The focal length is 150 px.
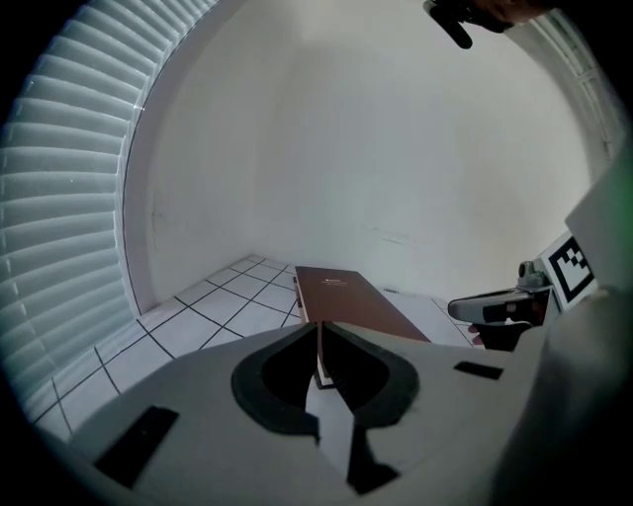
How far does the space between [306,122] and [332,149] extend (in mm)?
104

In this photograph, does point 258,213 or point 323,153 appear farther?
point 258,213

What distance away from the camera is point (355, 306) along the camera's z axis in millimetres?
221

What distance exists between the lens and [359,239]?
35.2 centimetres

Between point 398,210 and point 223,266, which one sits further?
point 398,210

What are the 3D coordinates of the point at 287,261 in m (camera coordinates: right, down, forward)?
(-0.079, 0.024, 0.387)

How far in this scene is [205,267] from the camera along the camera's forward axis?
0.234 m

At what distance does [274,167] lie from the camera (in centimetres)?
33.6

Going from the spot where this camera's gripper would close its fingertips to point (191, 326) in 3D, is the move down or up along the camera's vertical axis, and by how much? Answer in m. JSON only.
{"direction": "down", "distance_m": 0.036}

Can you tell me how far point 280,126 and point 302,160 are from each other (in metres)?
0.119

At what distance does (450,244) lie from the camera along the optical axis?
32.0cm

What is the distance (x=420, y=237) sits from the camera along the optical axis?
0.330 m

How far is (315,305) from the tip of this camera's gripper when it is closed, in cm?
9.9

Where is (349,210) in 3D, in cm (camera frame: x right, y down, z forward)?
(7.6, -9.8, 34.0)

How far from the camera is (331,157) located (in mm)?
316

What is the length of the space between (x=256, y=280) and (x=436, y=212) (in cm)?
44.7

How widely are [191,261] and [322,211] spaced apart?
11.25 inches

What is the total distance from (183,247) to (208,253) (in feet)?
0.185

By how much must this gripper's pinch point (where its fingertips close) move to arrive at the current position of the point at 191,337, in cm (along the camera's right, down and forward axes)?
(-14.9, 4.2, 1.4)

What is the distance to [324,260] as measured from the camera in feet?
1.225

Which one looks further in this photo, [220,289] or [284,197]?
[284,197]

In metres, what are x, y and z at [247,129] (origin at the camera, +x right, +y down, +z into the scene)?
(-0.143, -0.253, 0.240)

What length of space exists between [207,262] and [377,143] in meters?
0.445

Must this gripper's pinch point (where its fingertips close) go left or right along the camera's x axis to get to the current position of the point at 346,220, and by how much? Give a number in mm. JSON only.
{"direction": "right", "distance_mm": 62}

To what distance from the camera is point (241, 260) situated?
1.129 ft
